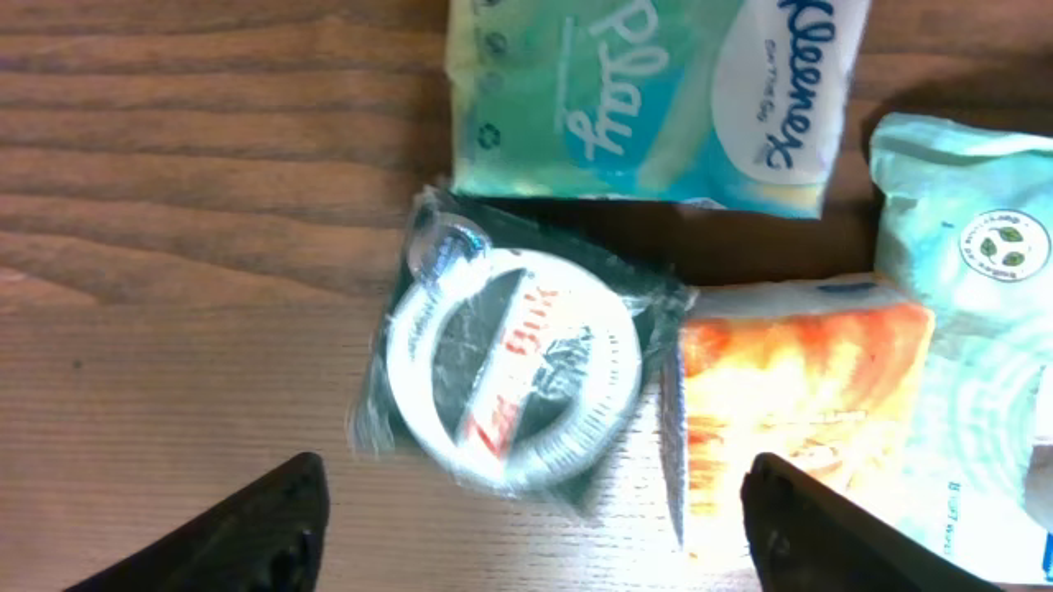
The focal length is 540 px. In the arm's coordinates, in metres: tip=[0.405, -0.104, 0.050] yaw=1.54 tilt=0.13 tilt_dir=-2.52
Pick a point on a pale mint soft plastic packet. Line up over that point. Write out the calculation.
Pale mint soft plastic packet: pixel (963, 178)
Going straight down, the gripper lands at: (536, 396)
Offset right in the image ≈ 0.083 m
Offset up in the image ≈ 0.052 m
Image right, in the arm's axes = (cos(yaw), sin(yaw)) = (cos(1.54), sin(1.54)) = (0.031, 1.000)
Image up, in the arm's axes = (-sin(yaw), cos(yaw)) = (-1.000, 0.031)
Move = offset right × image right + offset up × image up = 0.083 × (0.031, 1.000) + 0.052 × (-1.000, 0.031) = (-0.049, 0.085) m
Goal = tip + move = (0.405, -0.104) + (-0.049, 0.085) = (0.356, -0.019) m
Length of the move = √((-0.049)² + 0.085²) = 0.098 m
Lined up before the move (within 0.02 m)? 0.098 ≥ 0.02, so no
